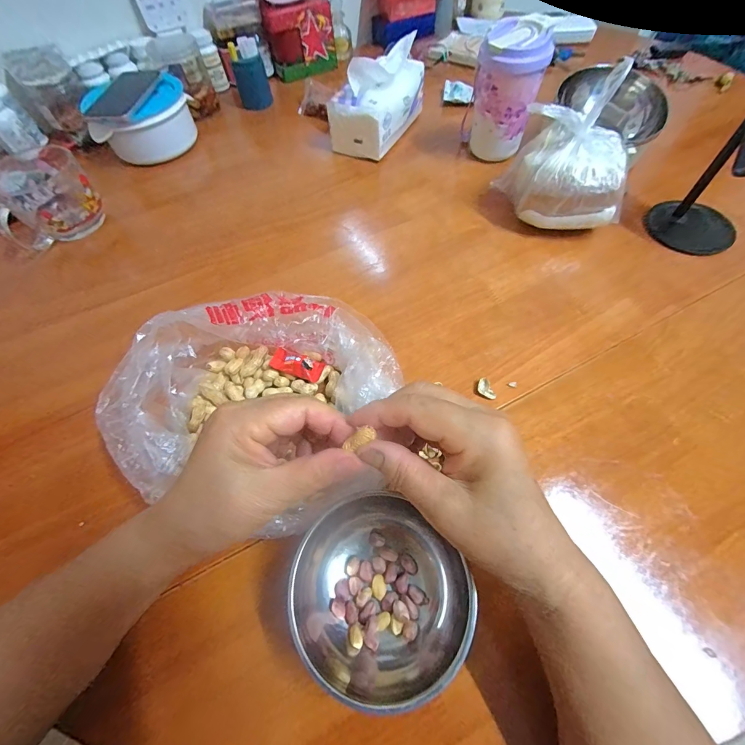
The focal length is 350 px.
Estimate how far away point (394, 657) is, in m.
0.210
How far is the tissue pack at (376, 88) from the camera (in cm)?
53.8
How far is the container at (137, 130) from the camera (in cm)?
58.6
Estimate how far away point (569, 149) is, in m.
0.356
